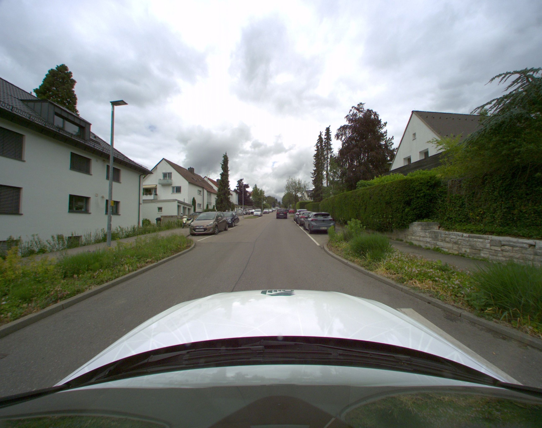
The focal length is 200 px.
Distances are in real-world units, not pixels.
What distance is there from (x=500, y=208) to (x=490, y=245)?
150 cm

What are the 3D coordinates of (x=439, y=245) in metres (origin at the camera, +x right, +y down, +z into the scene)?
(5.86, 1.15, 7.24)

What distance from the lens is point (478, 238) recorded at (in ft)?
19.9

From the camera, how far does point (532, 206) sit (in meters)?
5.56

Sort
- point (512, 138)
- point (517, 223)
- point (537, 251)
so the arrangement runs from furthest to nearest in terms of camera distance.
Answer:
point (517, 223) > point (512, 138) > point (537, 251)

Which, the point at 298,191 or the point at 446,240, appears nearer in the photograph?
the point at 446,240

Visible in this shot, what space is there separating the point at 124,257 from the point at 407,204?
423 inches

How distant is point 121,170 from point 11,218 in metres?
8.61

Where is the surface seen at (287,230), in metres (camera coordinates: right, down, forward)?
(0.96, 1.32, 15.14)

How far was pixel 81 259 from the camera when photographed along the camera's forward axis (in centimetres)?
513

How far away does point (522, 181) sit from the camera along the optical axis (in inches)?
236

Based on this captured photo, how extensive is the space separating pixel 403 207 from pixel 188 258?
8883 millimetres

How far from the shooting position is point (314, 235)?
12.6m

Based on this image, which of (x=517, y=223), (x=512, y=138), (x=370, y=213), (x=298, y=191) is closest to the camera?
(x=512, y=138)

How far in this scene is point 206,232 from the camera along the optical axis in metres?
13.3

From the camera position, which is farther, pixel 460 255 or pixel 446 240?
pixel 446 240

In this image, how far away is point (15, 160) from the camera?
33.9 feet

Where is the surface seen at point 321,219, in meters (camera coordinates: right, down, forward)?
(3.01, 0.46, 13.16)

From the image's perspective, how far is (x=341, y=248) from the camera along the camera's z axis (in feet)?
23.9

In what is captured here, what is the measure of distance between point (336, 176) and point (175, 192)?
2975 centimetres

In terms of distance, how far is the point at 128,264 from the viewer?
5.50 meters

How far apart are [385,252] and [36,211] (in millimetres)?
17311

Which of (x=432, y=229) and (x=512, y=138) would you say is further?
(x=432, y=229)
